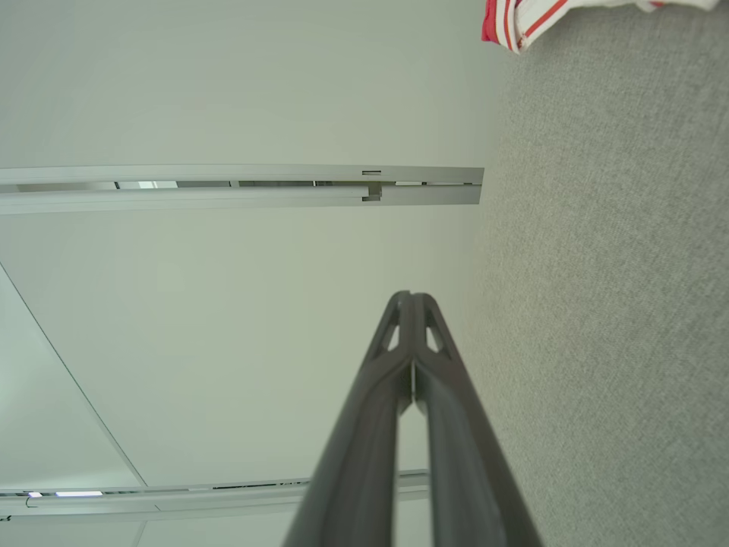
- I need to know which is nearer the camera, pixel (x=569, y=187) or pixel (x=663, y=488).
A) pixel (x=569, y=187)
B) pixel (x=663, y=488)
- B)
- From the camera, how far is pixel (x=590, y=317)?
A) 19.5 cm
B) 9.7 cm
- A)
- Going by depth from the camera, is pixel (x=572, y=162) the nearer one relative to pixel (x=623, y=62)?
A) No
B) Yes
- A)
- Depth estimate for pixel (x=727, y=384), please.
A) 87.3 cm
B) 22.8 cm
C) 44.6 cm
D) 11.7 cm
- D)
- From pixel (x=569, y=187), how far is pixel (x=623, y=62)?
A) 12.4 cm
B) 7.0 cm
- B)
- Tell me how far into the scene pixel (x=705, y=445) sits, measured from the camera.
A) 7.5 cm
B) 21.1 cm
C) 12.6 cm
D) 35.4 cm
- C)
